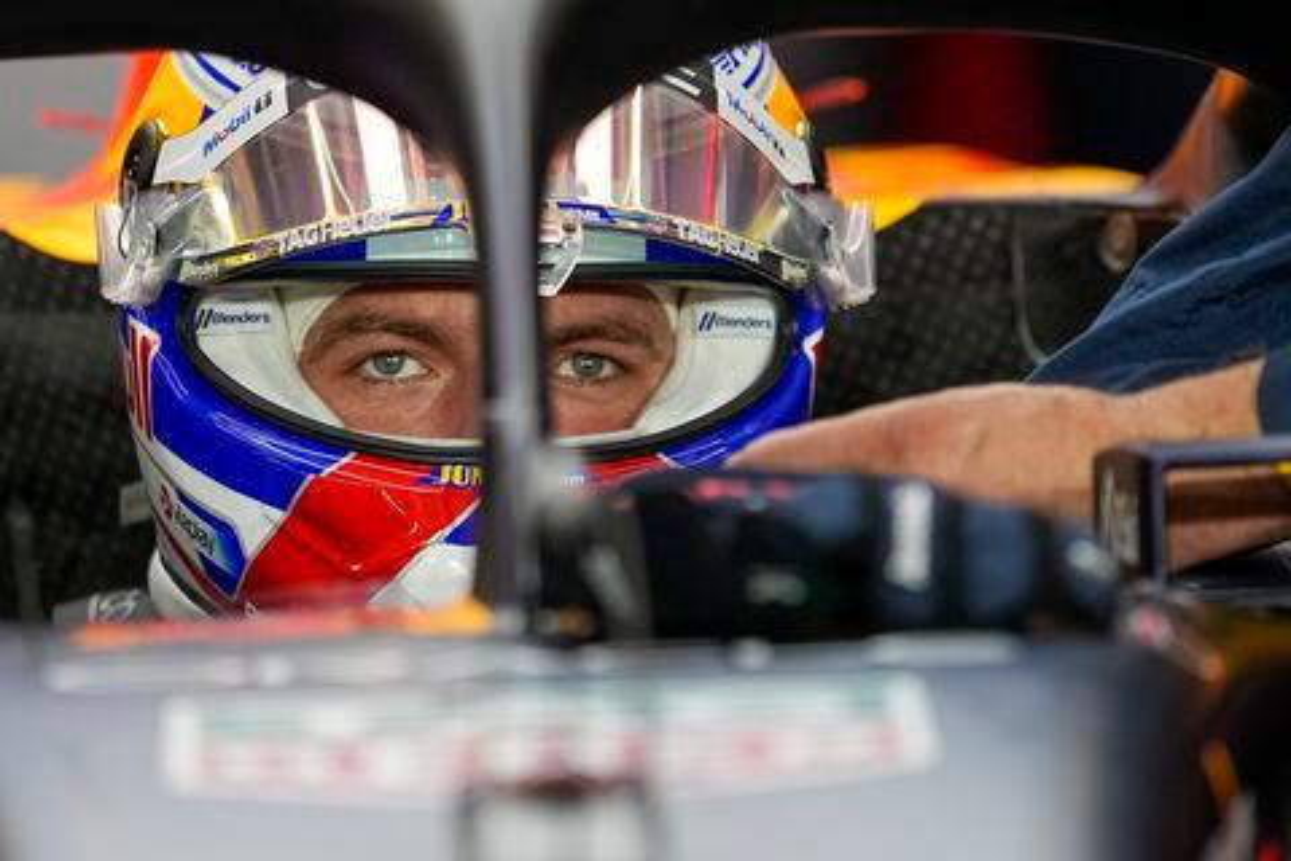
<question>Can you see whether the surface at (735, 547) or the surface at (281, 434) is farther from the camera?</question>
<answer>surface at (281, 434)</answer>
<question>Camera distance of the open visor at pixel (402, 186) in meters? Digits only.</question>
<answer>1.45</answer>
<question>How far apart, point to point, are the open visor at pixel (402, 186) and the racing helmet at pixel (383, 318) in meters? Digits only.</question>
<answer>0.05</answer>
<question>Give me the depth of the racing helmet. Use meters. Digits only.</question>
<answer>1.48</answer>
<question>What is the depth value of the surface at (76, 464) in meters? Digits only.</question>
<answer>1.59</answer>
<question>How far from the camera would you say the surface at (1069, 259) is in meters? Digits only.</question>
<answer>1.66</answer>
